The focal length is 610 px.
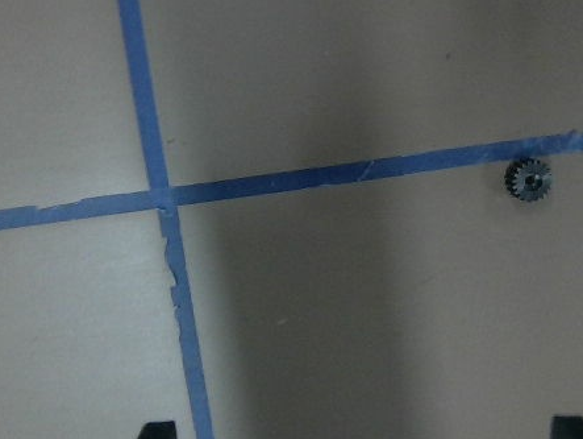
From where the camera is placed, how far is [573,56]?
298mm

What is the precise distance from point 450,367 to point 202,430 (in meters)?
0.14

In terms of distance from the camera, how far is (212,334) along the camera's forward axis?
327 millimetres

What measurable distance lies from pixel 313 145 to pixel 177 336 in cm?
12.4

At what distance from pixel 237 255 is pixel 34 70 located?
132 mm

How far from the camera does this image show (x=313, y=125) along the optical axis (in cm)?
30.3

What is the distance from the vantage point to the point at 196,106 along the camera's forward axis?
0.985 feet

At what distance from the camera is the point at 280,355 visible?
1.086ft

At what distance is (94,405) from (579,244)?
0.28 meters

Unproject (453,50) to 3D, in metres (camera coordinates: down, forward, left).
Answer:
(-0.083, 0.296, -0.080)

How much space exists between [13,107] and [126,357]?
0.14 metres

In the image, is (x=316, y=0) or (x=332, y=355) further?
(x=332, y=355)

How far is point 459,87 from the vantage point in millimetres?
301

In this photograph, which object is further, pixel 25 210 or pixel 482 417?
pixel 482 417

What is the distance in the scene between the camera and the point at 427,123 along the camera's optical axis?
30.4cm

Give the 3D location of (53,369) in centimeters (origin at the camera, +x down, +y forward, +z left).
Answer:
(8.0, 33.0, 12.6)

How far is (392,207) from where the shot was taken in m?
0.31

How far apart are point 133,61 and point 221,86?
43 millimetres

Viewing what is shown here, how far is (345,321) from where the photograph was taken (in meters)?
0.33

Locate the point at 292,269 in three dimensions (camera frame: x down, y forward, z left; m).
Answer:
(0.026, 0.320, -0.001)

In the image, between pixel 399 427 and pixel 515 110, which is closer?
pixel 515 110
